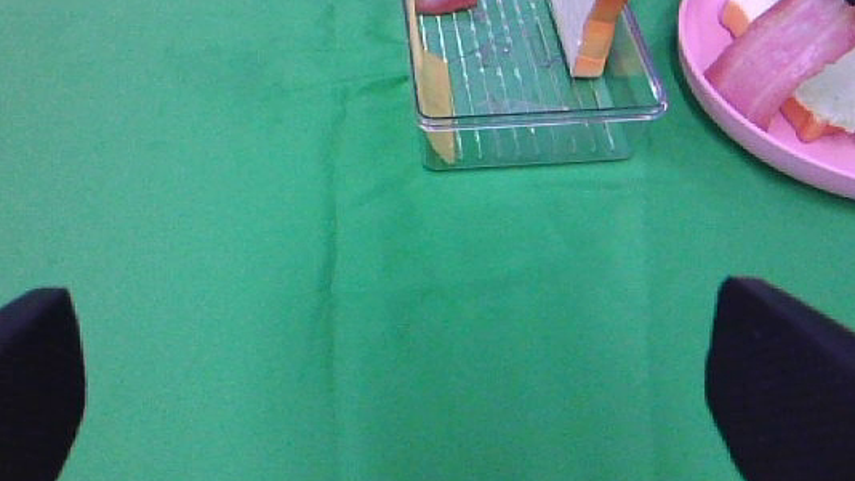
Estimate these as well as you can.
**Question:** Quick check: fingertips to the bacon strip located at (810, 28), along the approach axis, how far?
**Answer:** 31.1 cm

**Question:** Tell the distance of the fingers tips to the plate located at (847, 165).
**Answer:** 40.4 cm

**Question:** Does the bacon strip located at (810, 28) sit on the left-hand side of the gripper in this picture? True or false?
**Answer:** false

